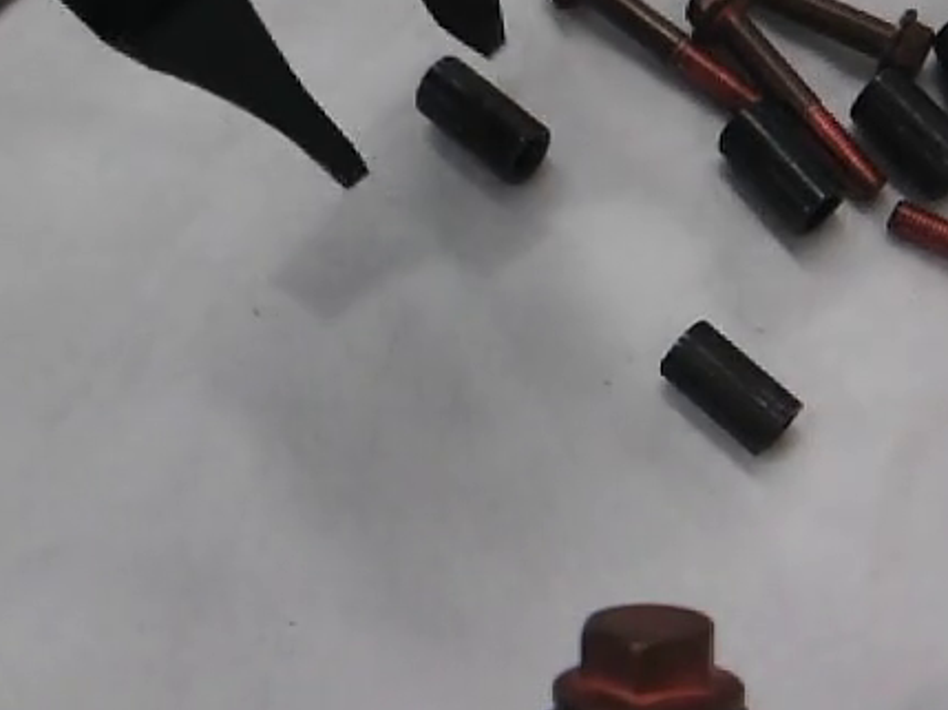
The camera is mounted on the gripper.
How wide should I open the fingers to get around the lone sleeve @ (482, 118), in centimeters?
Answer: 1.7 cm
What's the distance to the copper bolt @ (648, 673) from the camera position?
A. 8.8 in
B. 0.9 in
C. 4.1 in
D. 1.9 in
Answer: C
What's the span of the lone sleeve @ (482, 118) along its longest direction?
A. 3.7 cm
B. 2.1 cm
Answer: A
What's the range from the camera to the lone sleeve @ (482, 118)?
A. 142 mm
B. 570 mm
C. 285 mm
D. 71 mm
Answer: C
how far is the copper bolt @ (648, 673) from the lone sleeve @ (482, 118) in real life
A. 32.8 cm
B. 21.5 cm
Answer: B
